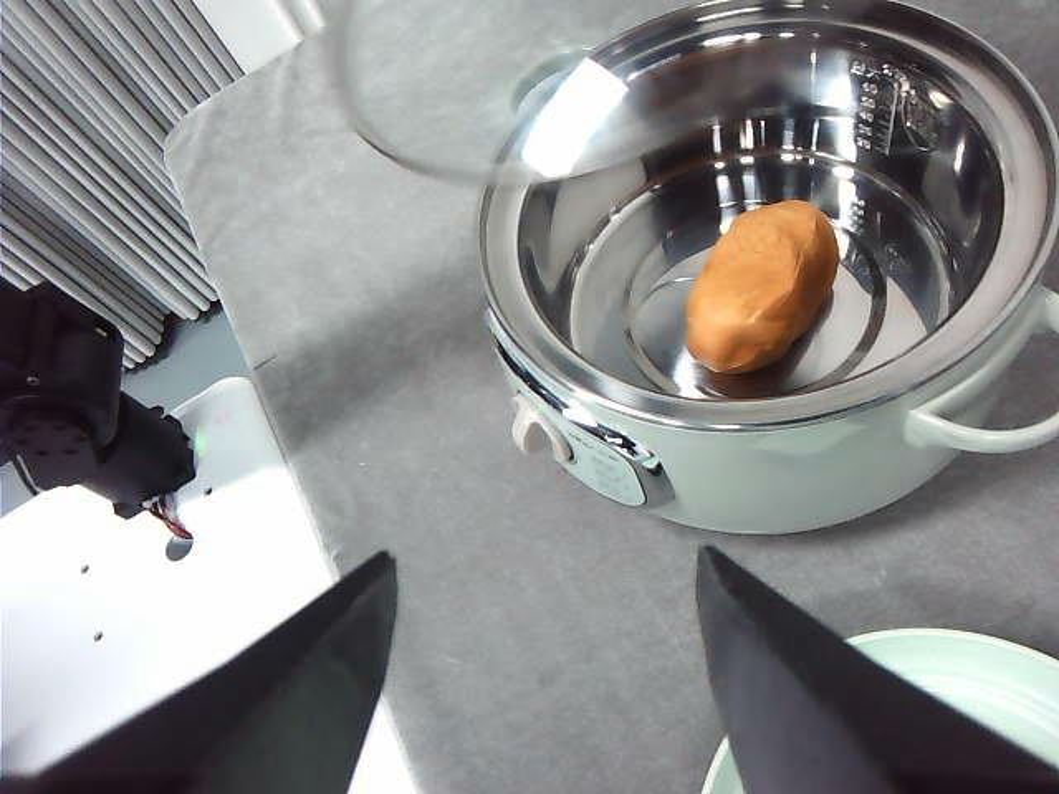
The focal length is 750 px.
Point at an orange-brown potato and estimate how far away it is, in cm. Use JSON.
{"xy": [766, 280], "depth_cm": 33.3}
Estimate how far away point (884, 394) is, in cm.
26.0
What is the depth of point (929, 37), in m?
0.318
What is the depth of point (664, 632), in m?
0.373
